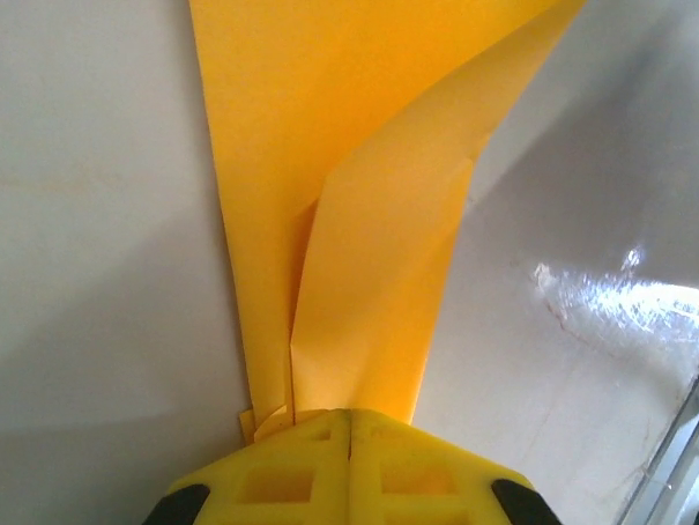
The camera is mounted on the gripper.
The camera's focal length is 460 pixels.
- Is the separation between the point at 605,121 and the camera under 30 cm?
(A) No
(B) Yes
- B
